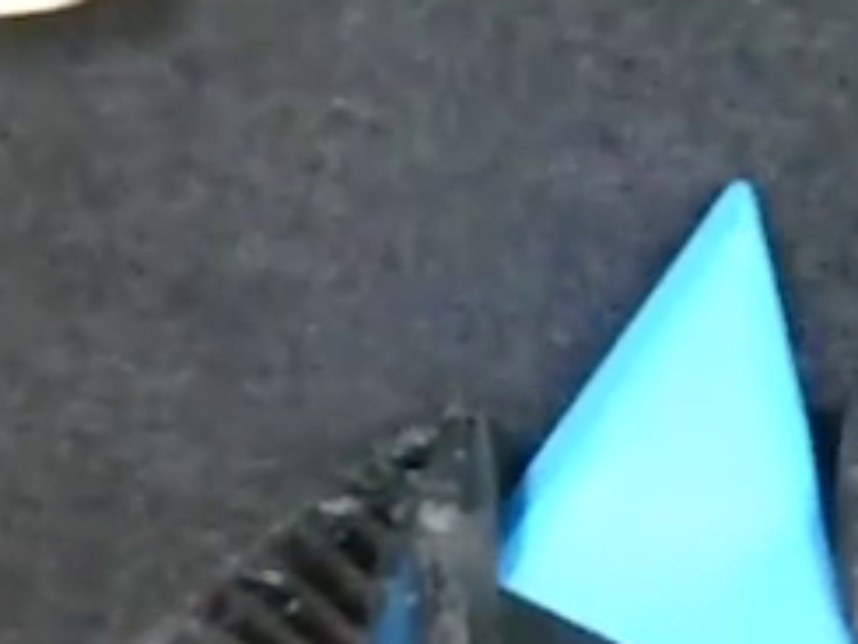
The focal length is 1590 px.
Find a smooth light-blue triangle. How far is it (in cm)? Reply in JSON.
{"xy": [688, 470], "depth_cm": 11.6}
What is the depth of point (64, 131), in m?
0.109
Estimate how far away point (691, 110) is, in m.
0.108
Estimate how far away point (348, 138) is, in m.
0.109
